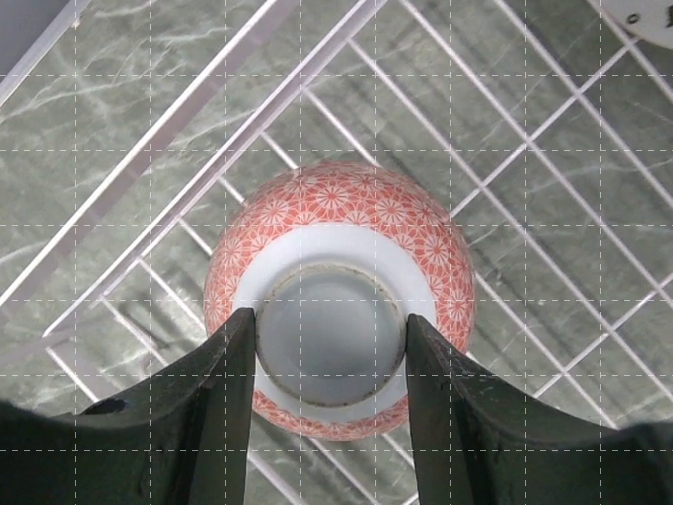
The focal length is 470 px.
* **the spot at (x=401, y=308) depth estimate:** 0.15 meters
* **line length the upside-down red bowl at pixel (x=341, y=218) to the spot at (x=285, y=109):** 0.11 meters
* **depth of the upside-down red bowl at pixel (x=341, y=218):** 0.16 meters
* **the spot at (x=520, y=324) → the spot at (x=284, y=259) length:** 0.15 meters
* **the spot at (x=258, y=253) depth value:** 0.16 meters
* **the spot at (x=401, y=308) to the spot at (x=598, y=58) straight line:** 0.17 meters
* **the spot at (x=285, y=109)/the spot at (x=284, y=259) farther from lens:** The spot at (x=285, y=109)
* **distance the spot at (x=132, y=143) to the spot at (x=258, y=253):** 0.13 meters
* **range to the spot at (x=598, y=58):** 0.23 meters
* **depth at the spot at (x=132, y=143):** 0.24 meters
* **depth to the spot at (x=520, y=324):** 0.24 meters
